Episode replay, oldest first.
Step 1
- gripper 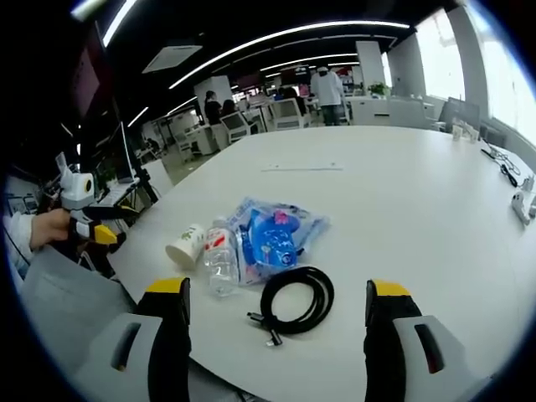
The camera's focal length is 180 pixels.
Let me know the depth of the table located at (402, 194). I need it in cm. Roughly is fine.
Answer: The depth is 35cm.
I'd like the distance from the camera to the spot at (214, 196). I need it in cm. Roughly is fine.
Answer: Its depth is about 56cm.
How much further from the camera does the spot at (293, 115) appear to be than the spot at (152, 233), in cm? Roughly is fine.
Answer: Just about 203cm.
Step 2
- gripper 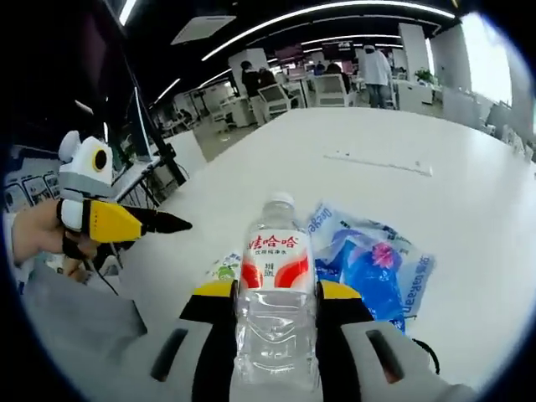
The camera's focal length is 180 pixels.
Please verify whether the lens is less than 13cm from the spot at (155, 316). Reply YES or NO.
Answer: NO
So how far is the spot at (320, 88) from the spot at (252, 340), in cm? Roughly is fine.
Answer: ~283cm
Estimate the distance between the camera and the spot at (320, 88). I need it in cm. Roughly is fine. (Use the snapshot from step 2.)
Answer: The depth is 217cm.
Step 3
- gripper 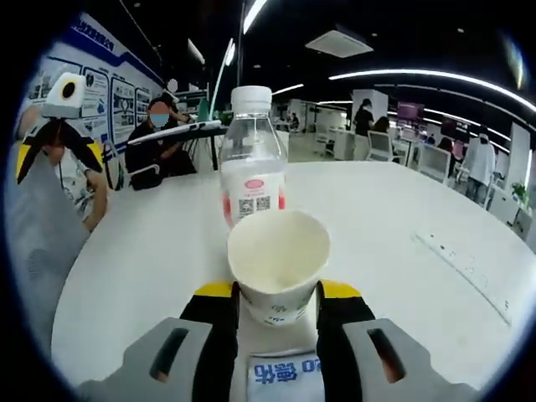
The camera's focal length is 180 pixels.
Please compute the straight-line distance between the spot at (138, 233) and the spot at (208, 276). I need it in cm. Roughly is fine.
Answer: About 16cm.
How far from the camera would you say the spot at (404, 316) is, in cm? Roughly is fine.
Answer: 11cm, roughly.
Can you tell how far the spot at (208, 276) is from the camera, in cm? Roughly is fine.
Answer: 17cm from the camera.
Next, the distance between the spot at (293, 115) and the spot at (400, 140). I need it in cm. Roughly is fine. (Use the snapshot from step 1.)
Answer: Approximately 216cm.
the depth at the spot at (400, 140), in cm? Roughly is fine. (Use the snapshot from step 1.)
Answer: It's about 63cm away.
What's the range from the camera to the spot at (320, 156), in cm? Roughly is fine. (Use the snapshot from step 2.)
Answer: About 46cm from the camera.
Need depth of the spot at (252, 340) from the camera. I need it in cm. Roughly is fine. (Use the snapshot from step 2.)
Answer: 7cm.
